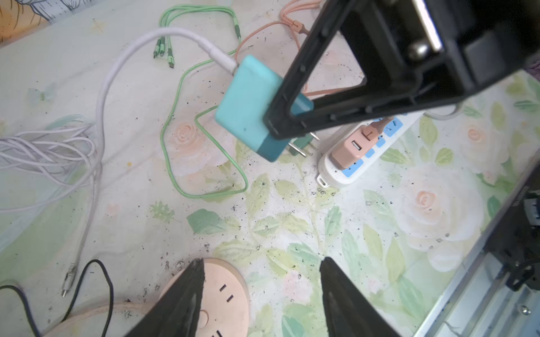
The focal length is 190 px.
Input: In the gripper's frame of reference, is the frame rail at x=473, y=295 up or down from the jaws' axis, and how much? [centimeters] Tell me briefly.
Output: Moving 16.6 cm down aligns it.
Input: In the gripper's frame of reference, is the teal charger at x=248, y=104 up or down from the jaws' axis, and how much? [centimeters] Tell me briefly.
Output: Moving 6.8 cm up aligns it.
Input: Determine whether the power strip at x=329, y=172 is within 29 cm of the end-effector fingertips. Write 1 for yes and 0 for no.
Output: 1
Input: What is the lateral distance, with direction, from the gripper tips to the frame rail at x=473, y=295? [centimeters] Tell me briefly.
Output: Something like 27.4 cm right.
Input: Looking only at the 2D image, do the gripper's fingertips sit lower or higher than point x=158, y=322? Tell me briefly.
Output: In the 2D image, the gripper's fingertips appear higher than point x=158, y=322.
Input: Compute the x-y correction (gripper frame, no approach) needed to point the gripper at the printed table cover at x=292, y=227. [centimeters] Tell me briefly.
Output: It's 4.1 cm right and 10.2 cm down.
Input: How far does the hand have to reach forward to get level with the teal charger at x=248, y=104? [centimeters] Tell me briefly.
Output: 4.3 cm ahead.
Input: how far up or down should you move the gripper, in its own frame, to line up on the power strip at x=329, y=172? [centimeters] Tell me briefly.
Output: Move 3.8 cm down.
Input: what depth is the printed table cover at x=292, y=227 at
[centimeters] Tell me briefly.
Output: Depth: 25.8 cm.
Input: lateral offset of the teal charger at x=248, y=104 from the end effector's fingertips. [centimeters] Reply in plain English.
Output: 0.7 cm left to line up with the teal charger at x=248, y=104.
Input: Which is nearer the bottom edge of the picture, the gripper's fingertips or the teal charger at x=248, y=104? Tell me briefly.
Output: The gripper's fingertips are closer to the bottom edge than the teal charger at x=248, y=104.
